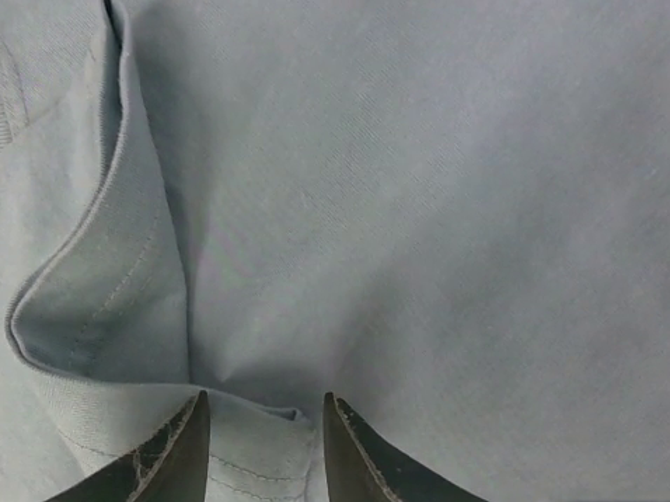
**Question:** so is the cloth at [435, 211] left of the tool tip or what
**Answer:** nope

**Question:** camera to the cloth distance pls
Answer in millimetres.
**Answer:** 136mm

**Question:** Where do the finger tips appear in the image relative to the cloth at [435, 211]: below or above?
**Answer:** below

